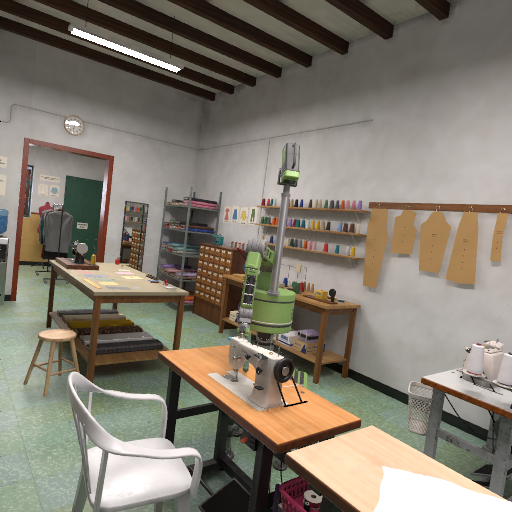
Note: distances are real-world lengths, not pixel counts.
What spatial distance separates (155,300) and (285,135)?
313.5 centimetres

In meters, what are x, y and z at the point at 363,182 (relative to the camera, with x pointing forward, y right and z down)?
(4.519, 1.217, -0.832)

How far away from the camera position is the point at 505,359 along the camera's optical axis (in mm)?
2060

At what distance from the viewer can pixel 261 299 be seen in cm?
257.5

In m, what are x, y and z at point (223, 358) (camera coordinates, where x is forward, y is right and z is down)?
(2.322, -0.189, 0.596)

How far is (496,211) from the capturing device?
338.0 centimetres

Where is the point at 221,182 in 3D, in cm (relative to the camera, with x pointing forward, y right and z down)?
(692.6, -59.9, -127.5)

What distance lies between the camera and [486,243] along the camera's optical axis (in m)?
3.445

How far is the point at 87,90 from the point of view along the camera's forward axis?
20.787 feet

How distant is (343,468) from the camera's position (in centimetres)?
135.1

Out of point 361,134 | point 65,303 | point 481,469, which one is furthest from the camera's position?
point 65,303

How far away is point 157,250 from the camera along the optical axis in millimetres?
7381

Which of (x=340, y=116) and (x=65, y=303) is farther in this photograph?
(x=65, y=303)

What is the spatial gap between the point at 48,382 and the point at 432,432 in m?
2.857

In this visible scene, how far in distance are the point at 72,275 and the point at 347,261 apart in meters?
2.983

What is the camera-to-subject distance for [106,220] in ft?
22.152

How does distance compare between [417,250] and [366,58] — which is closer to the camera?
[417,250]

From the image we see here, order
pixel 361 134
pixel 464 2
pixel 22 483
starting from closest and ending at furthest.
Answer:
1. pixel 22 483
2. pixel 464 2
3. pixel 361 134

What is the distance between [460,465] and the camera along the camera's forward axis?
9.581ft

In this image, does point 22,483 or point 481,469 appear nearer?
point 22,483

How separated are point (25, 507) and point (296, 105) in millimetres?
5125

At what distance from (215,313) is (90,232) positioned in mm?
5881

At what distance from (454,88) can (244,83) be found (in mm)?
3412
